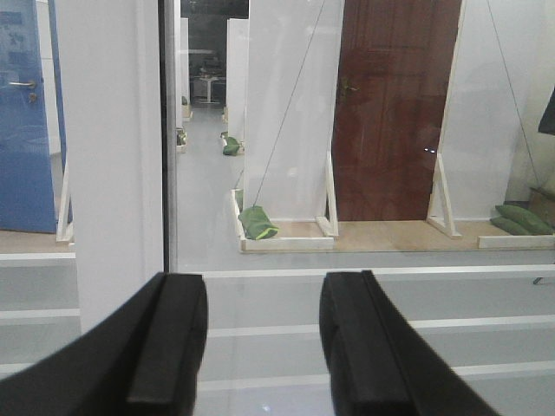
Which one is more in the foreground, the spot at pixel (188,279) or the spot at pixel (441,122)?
the spot at pixel (188,279)
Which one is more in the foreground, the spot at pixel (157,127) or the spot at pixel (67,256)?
the spot at pixel (157,127)
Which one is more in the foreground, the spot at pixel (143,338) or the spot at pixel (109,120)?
the spot at pixel (143,338)
